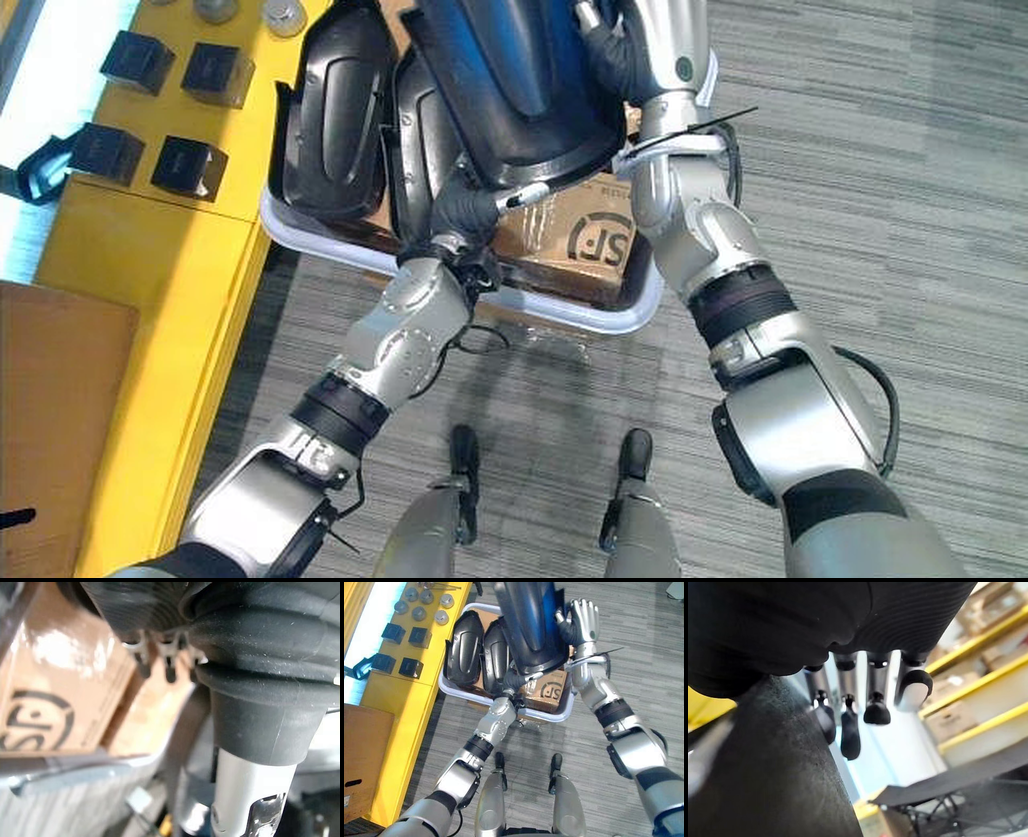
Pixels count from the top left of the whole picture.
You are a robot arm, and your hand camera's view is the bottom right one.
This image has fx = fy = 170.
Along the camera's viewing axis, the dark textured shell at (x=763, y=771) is 2.3 in out.
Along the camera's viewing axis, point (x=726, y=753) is 2.1 in out.
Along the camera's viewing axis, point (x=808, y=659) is 2.6 in out.
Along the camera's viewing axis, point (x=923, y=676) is 4.2 in out.
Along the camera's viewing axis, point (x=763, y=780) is 2.3 in out.
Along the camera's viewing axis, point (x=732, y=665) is 2.4 in out.
